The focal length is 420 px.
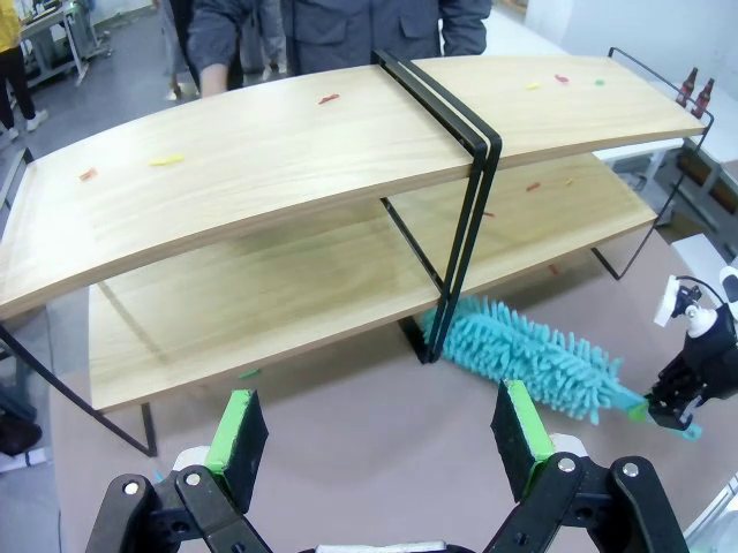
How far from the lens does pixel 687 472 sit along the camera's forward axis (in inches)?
18.13

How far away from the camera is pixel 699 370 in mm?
336

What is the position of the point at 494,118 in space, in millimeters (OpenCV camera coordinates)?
(114, -150, 351)

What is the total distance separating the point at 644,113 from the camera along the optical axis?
39.8 cm

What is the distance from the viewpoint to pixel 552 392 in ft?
1.55

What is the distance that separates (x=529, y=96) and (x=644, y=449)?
514 millimetres

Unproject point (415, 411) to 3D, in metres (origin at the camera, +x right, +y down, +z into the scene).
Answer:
(0.062, 0.172, 0.537)

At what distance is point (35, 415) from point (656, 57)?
3260mm

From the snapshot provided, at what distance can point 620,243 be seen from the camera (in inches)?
28.72

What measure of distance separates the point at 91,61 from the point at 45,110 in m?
0.90

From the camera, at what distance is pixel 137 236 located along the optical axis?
25.8 centimetres

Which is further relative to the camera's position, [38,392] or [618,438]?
[38,392]

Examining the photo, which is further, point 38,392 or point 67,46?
point 67,46

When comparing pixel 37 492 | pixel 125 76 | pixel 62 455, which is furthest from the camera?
pixel 125 76

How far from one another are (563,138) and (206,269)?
1.346 feet

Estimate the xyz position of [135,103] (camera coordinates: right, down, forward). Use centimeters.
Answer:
(-158.5, -121.9, 235.0)

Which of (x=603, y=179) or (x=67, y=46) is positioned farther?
(x=67, y=46)

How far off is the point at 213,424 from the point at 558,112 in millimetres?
560

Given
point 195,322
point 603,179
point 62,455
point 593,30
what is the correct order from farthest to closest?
point 593,30 → point 603,179 → point 62,455 → point 195,322

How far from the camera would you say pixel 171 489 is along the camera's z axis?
0.296ft

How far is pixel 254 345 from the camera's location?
415mm

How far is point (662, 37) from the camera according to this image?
1.50 meters

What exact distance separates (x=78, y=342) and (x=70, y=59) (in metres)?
3.22
